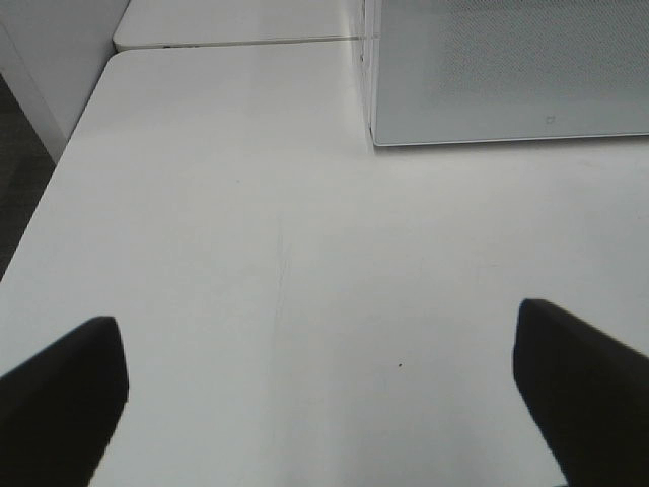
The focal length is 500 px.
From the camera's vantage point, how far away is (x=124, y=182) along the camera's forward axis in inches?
21.06

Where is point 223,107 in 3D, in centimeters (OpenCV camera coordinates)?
(-12.2, -14.1, 61.8)

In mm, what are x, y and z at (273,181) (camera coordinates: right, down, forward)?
(-52, -42, 525)

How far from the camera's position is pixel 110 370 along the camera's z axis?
0.113 m

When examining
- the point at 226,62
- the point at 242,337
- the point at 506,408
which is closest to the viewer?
the point at 506,408

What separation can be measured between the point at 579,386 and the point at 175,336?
35.8cm

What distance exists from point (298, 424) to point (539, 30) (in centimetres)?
38.0

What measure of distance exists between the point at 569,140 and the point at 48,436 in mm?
562

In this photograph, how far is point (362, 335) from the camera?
1.308 ft

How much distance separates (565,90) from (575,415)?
45.7 cm

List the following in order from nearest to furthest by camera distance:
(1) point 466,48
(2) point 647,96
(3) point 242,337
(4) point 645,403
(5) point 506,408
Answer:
1. (4) point 645,403
2. (5) point 506,408
3. (3) point 242,337
4. (1) point 466,48
5. (2) point 647,96

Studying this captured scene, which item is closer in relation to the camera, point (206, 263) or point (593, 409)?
point (593, 409)

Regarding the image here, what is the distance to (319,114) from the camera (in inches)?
23.55

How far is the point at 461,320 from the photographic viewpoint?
15.87 inches

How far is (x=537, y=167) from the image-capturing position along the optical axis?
0.515 metres

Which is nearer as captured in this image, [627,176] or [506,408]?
[506,408]

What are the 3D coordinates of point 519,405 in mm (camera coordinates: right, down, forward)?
(139, 129, 356)

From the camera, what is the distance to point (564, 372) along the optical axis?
3.98 inches

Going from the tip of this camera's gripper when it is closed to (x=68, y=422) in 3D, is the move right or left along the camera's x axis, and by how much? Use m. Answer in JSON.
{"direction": "left", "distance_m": 0.048}

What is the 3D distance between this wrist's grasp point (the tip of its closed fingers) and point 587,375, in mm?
56

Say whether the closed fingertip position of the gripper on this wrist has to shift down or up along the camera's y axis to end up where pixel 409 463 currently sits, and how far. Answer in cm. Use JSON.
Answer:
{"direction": "down", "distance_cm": 12.8}

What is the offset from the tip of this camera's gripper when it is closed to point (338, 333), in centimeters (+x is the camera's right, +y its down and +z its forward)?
(1.3, 5.8, 28.0)

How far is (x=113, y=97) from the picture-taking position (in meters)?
0.643

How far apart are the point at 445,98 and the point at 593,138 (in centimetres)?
18.1

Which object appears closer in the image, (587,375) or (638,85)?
(587,375)

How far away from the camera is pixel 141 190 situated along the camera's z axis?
525 millimetres

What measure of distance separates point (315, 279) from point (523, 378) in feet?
1.062
